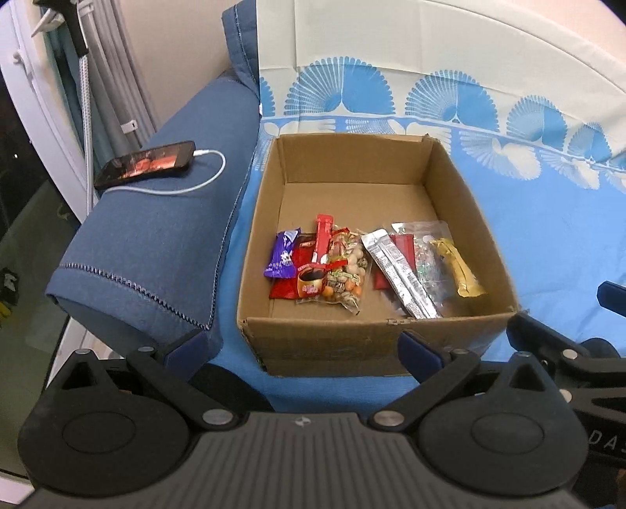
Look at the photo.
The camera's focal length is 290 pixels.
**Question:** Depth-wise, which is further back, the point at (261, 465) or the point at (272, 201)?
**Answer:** The point at (272, 201) is farther.

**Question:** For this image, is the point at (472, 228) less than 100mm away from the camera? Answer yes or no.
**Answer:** no

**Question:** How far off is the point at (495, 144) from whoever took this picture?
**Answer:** The camera is 591mm from the point at (495, 144).

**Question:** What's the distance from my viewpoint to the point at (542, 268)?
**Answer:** That's 383mm.

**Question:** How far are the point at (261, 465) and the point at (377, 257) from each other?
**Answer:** About 336mm, straight-line.

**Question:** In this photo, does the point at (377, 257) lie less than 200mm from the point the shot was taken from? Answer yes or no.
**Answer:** no

